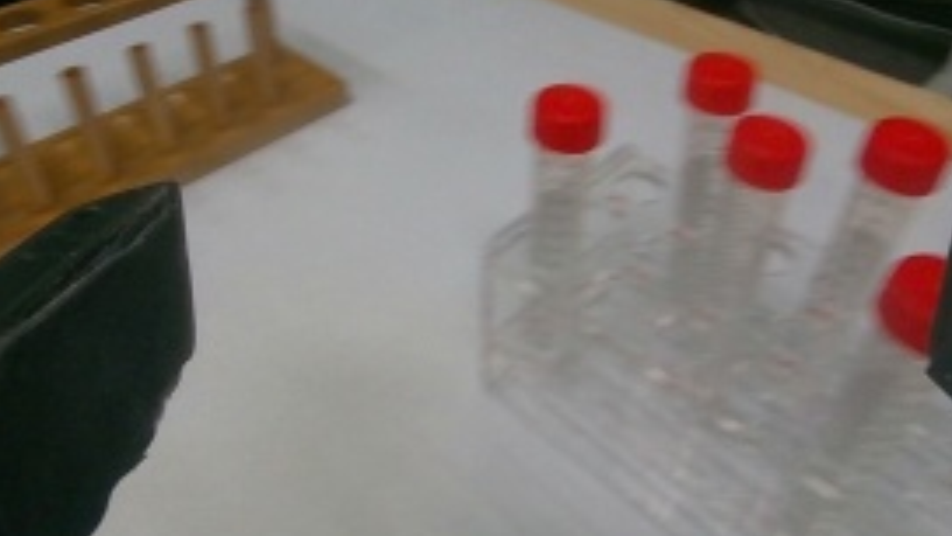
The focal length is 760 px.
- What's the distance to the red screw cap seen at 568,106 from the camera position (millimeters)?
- Roughly 203 millimeters.
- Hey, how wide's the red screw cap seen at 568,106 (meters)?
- 0.017 meters, roughly.
